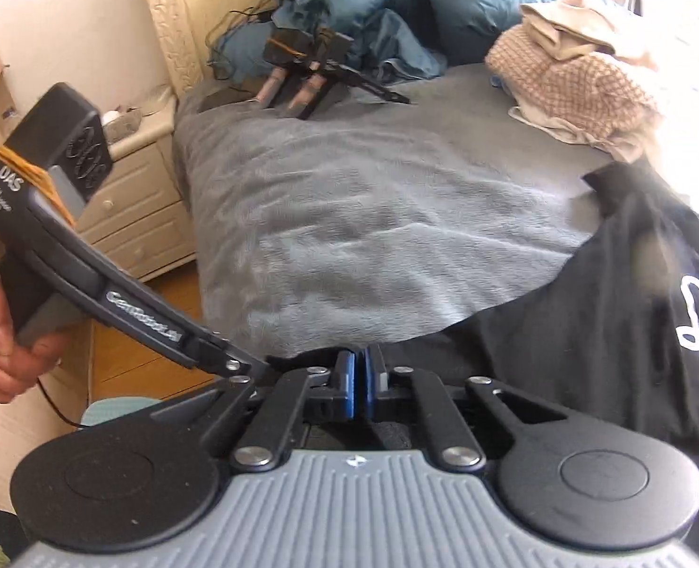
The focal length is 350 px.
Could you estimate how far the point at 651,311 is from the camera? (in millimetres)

Approx. 204 millimetres.

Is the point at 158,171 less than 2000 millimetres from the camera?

Yes.

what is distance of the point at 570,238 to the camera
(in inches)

Approx. 11.1 inches.

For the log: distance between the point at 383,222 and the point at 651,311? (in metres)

Approx. 0.251 metres.

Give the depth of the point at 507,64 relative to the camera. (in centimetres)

Approx. 45.3 centimetres.

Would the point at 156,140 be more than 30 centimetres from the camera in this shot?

Yes.

